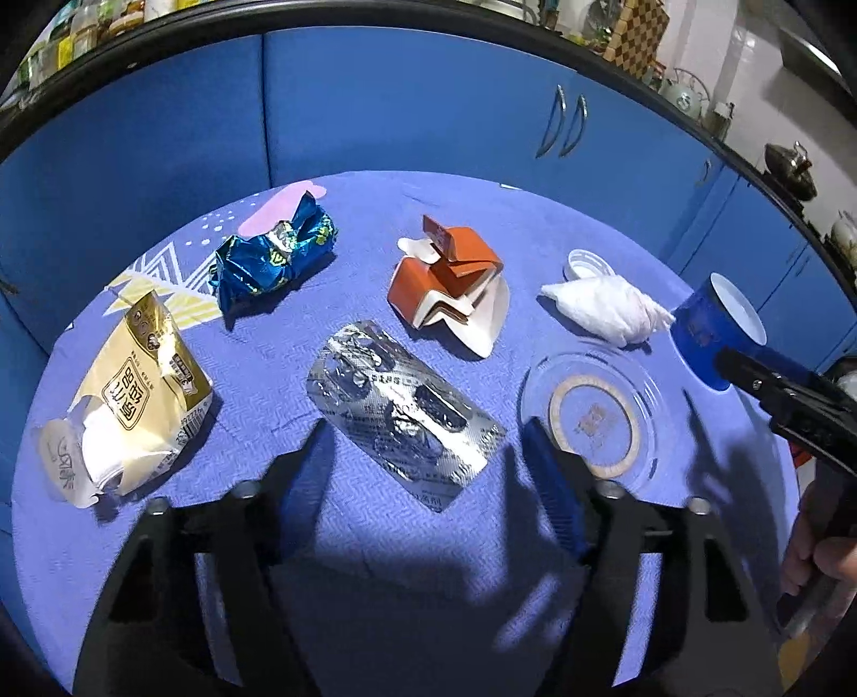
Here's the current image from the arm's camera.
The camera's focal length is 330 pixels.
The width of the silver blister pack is 40 mm.
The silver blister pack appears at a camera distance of 111 mm.
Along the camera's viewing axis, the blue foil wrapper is 142 mm out.
